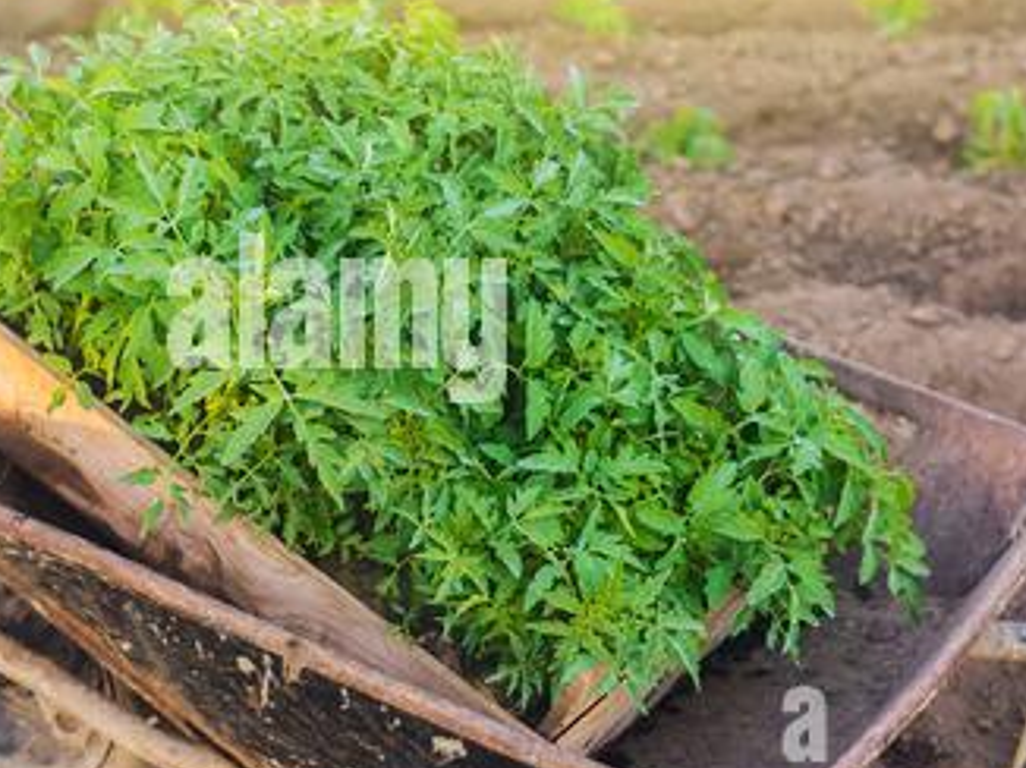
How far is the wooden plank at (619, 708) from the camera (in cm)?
335.7
